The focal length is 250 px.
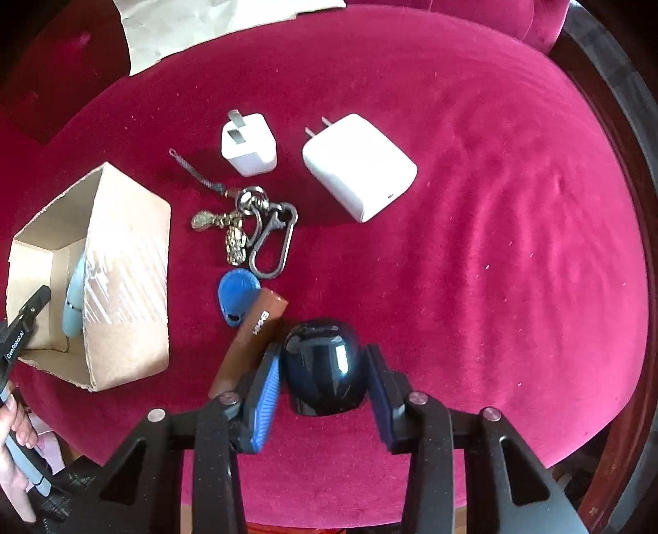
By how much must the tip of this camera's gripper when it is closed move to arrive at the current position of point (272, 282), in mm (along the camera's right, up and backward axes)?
(-31, 38, -11)

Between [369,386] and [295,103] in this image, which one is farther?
[295,103]

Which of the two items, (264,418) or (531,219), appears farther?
(531,219)

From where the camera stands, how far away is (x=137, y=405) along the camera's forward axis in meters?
0.138

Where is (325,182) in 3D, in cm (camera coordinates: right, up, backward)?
(0.0, 5.6, -13.0)

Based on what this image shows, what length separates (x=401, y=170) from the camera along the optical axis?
4.50 inches

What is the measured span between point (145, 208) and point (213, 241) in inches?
1.99

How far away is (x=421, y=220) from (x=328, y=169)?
0.202ft

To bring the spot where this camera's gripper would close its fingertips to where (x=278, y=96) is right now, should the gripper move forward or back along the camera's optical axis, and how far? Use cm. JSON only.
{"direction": "forward", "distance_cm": 2.1}

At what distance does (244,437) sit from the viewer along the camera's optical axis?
0.063 metres

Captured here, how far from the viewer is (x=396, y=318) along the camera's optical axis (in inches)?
5.32

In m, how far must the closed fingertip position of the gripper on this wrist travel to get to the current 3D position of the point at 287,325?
0.028

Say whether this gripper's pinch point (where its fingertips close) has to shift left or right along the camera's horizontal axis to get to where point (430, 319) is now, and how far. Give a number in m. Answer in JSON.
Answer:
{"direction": "right", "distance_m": 0.058}

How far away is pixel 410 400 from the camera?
0.076 meters

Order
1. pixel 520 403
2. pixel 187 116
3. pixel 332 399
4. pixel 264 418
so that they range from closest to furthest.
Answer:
pixel 264 418
pixel 332 399
pixel 520 403
pixel 187 116

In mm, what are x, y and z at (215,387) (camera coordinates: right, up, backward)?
(-62, -58, -125)

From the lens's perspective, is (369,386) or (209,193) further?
(209,193)

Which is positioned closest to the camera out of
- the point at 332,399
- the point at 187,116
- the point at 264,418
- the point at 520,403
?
the point at 264,418

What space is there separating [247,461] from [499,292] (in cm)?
19.8

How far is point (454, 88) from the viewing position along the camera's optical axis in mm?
141

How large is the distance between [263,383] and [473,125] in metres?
0.214

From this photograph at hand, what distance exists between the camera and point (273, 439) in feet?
0.436

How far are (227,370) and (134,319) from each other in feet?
0.197

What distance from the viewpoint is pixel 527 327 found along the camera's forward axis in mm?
130

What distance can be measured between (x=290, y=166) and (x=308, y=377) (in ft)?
0.401

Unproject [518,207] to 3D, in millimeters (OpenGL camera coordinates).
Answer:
(138, 55, -135)

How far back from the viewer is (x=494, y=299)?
0.133 meters
